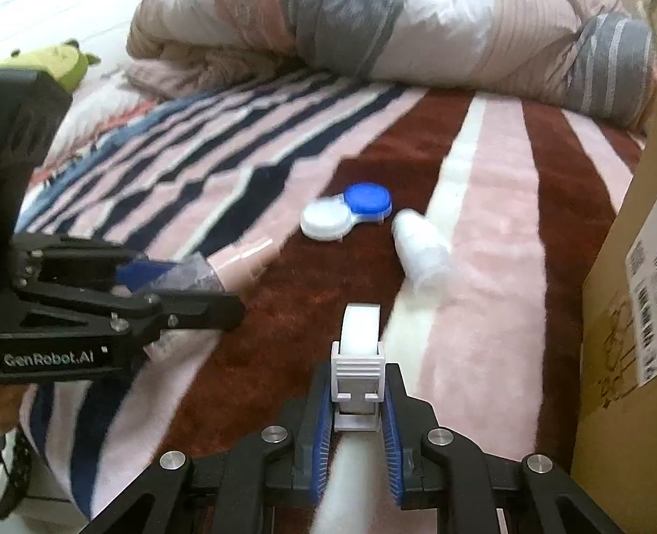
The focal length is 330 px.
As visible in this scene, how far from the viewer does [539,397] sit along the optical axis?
0.113 metres

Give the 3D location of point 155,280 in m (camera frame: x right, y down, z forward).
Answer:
(-0.092, 0.006, 0.160)

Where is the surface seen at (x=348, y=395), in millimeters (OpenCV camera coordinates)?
(6, 42, 102)

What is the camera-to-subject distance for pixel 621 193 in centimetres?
20.8

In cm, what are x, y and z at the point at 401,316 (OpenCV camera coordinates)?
(3.5, 2.4, 15.6)

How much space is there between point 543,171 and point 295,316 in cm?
24.1

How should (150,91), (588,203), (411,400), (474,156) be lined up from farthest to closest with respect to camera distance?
(150,91), (474,156), (588,203), (411,400)

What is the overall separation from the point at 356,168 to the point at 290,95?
31.9 centimetres

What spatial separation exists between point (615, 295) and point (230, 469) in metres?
0.151

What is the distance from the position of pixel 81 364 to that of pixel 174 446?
2.48 inches

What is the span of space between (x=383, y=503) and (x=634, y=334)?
11.1cm

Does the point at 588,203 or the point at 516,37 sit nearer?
the point at 588,203

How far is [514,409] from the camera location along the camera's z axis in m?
0.112

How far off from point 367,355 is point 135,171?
1.238 feet

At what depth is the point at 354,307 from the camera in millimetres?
118

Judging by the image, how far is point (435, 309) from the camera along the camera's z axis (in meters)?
0.155

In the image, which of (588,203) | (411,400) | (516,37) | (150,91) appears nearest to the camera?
(411,400)

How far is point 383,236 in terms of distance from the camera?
19.7cm

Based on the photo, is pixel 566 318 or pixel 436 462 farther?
pixel 566 318

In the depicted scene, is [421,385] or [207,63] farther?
[207,63]

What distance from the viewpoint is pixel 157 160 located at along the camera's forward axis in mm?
352

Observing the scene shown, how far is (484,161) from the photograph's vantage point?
25.1cm

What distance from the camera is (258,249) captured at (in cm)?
17.9
